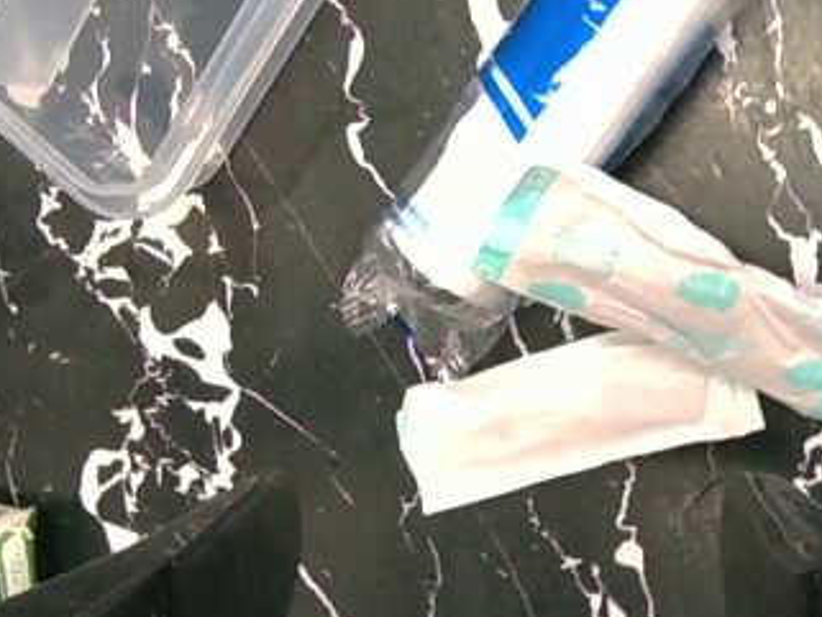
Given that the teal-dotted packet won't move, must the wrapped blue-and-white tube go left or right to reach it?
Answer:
right
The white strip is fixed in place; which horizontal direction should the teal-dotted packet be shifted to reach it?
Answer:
left
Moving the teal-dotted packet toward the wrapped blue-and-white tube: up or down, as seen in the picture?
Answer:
up
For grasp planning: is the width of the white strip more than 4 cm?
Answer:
nope
